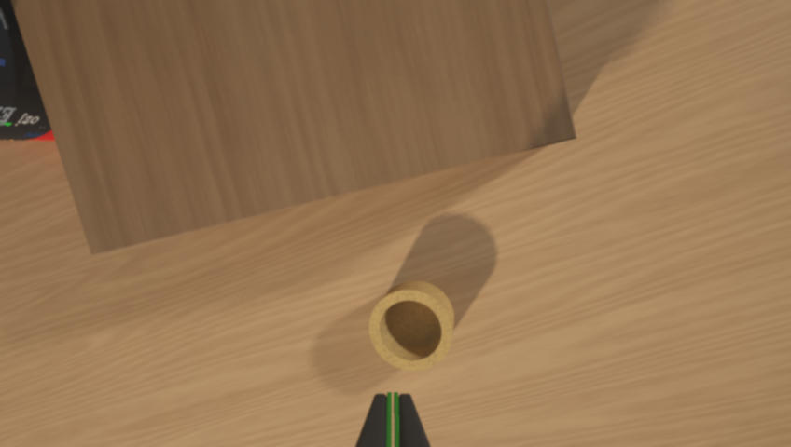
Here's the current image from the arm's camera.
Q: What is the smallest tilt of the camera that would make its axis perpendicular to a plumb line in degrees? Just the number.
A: 76
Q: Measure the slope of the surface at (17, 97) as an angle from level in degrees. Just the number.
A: 90
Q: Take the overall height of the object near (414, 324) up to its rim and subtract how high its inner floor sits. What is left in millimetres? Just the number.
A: 11
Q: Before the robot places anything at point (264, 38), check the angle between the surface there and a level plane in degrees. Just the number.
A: 0
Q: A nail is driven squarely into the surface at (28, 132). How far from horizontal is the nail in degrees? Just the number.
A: 0
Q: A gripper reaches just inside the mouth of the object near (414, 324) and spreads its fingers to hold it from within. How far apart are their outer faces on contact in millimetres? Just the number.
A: 23
